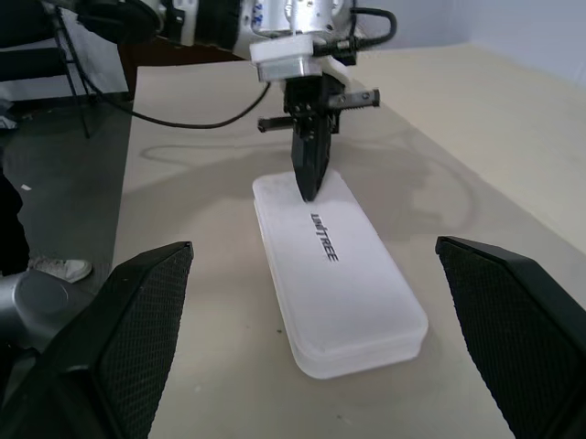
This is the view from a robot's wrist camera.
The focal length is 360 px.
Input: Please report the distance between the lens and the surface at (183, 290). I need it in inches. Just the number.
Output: 3.8
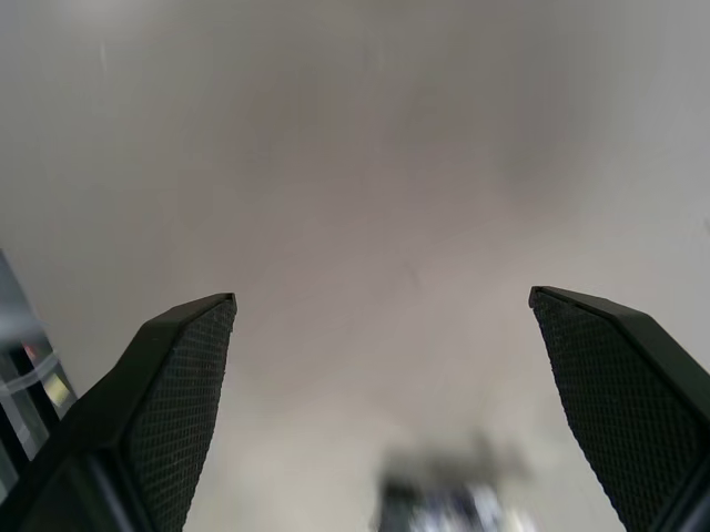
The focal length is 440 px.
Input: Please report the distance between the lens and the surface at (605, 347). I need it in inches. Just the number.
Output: 2.9
